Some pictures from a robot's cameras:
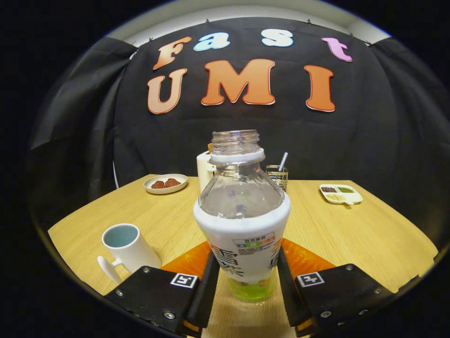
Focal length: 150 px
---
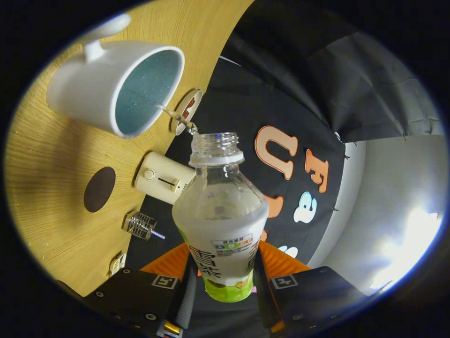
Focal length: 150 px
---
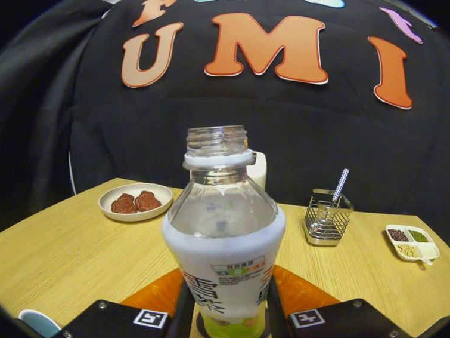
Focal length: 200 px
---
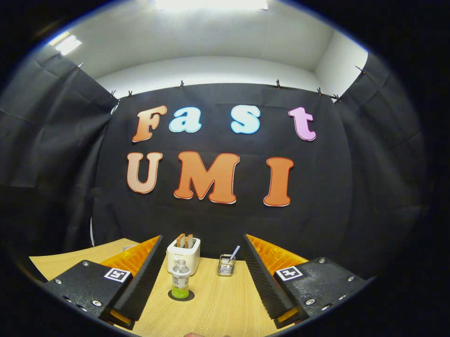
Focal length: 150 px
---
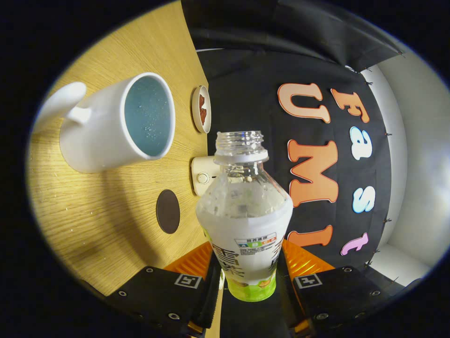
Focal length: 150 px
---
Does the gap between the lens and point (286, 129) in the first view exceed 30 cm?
Yes.
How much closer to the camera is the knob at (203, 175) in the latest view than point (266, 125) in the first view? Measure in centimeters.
20.7
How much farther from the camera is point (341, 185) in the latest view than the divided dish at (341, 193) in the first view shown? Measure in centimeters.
25.2
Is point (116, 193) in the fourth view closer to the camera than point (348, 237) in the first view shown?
No.
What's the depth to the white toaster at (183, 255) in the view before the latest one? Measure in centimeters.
47.9
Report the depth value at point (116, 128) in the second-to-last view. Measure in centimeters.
98.9
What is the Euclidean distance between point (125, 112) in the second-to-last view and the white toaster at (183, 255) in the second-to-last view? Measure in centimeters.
130.6
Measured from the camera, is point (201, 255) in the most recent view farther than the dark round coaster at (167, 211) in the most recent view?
No.
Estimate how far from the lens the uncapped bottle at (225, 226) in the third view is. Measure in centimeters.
7.7
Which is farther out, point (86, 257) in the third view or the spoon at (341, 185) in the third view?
spoon at (341, 185) in the third view
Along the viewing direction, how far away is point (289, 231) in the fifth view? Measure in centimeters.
64.1
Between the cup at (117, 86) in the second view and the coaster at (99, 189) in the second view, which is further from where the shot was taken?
coaster
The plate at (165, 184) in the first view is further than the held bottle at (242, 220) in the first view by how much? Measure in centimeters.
49.7
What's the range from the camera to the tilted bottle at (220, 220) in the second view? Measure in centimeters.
7.5
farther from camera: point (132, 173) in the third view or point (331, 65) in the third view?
point (132, 173) in the third view
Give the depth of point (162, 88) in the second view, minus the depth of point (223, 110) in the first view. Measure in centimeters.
-53.9
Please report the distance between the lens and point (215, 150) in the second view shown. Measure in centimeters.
8.5
